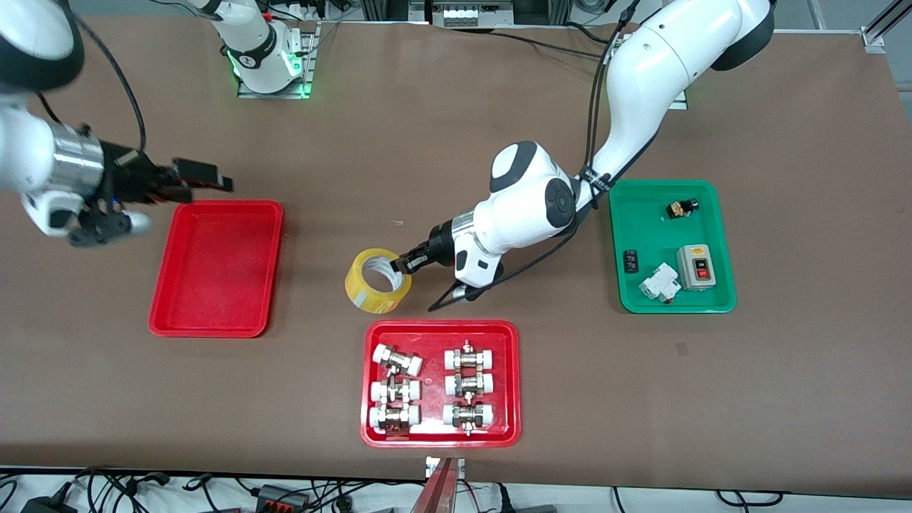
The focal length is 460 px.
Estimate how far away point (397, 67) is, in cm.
128.6
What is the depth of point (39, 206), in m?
0.550
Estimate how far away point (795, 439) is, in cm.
98.6
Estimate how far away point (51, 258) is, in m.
1.120
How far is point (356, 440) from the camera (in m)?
0.974
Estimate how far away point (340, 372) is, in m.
1.032
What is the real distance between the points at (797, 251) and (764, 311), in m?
0.181
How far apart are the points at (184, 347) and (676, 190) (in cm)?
122.5
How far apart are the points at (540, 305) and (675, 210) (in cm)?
41.0
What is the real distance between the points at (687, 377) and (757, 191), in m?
0.522
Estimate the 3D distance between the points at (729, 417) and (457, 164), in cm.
85.0
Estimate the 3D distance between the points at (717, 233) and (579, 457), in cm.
62.1
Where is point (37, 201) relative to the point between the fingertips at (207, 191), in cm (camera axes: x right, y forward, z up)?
-10.1, -18.7, -3.9
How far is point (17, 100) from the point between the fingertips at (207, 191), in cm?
26.4
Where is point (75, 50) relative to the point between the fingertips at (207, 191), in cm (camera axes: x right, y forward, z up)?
0.9, -26.5, 10.5
